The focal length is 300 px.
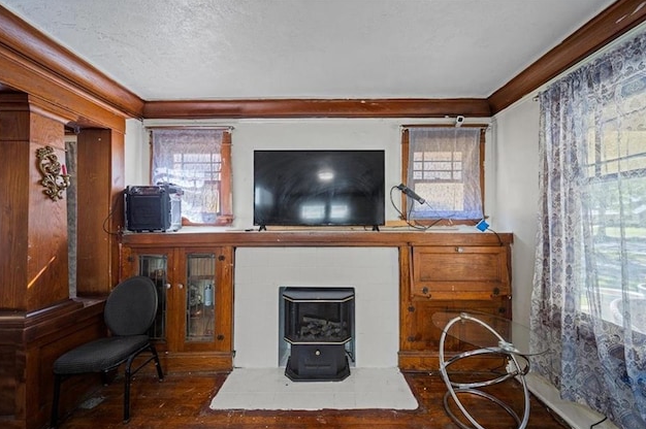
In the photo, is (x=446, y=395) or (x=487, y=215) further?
(x=487, y=215)

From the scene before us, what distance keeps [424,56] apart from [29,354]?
10.1 feet

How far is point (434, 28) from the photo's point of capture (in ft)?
5.54

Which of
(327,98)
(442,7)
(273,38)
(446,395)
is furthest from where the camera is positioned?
(327,98)

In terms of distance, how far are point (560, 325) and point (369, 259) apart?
135 centimetres

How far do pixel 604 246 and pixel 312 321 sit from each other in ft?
6.59

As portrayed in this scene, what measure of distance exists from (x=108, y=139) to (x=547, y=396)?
12.7 feet

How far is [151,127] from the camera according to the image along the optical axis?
113 inches

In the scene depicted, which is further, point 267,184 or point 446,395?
point 267,184

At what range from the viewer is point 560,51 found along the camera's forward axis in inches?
74.3

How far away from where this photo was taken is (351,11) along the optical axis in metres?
1.55

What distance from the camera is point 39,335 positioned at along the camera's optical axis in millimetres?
1844

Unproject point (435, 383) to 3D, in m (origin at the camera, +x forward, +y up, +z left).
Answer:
(2.39, -1.34, -0.90)

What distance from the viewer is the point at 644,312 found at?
4.77 feet

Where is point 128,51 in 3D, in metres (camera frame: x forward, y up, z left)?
(1.93, 1.04, 1.24)

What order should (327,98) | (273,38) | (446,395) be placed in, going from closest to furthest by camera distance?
(273,38) → (446,395) → (327,98)

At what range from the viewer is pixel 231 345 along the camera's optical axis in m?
2.58

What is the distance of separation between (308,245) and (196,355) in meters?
1.31

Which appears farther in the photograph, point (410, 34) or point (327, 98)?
point (327, 98)

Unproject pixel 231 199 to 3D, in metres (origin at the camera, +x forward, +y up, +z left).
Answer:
(2.85, 0.14, 0.86)

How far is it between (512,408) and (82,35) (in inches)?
141

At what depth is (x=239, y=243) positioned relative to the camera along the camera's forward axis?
8.52 ft

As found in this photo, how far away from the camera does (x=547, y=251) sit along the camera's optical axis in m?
2.06
